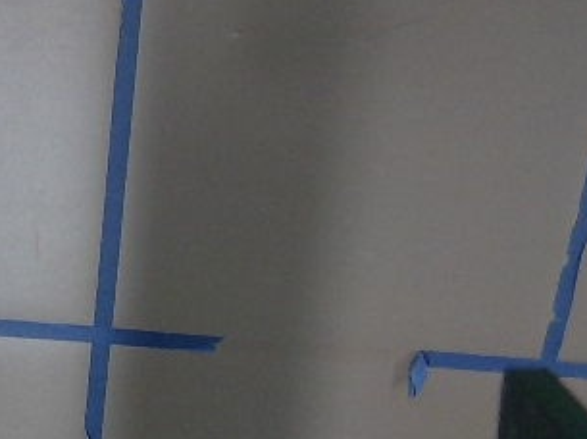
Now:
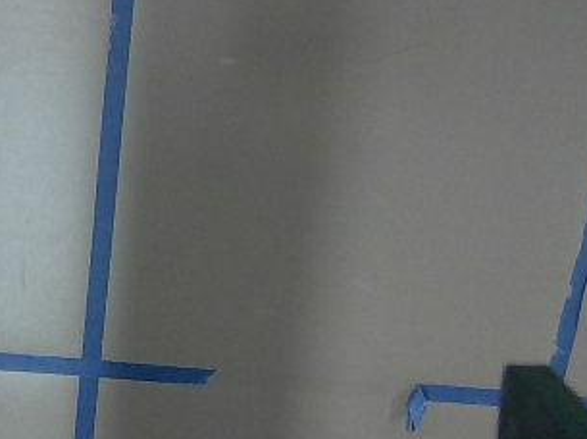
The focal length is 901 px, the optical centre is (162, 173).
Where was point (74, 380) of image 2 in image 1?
[86, 347]
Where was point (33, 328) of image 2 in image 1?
[47, 296]
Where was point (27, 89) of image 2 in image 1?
[42, 62]
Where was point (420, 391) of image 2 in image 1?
[421, 358]
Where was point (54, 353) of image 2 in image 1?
[67, 320]
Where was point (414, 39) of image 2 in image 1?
[416, 13]
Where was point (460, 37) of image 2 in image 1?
[461, 11]
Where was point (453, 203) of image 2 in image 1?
[453, 173]
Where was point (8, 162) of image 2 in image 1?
[23, 134]
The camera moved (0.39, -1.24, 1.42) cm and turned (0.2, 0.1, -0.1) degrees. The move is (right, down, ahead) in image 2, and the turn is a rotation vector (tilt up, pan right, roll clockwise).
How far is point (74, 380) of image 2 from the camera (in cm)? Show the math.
Same point in image 1: (86, 347)
Lens distortion: small
Without the rotation = (86, 347) rotated by (-0.2, -0.1, 0.1) degrees = (84, 350)
Disparity in y = 350 - 380 = -30 px
Pixels from centre = 350 - 173 = 177 px
Depth = (focal length * move down - pixels from centre * move ahead) / disparity = (901 * (-1.24) - 177 * 1.42) / (-30) = (-1117.24 - 251.34) / (-30) = -1368.58 / (-30) = 45.6 cm
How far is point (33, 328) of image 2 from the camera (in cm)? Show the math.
Same point in image 1: (47, 296)
Lens distortion: small
Without the rotation = (47, 296) rotated by (-0.2, -0.1, 0.1) degrees = (45, 299)
Disparity in y = 299 - 328 = -29 px
Pixels from centre = 299 - 173 = 126 px
Depth = (focal length * move down - pixels from centre * move ahead) / disparity = (901 * (-1.24) - 126 * 1.42) / (-29) = (-1117.24 - 178.92) / (-29) = -1296.16 / (-29) = 44.7 cm
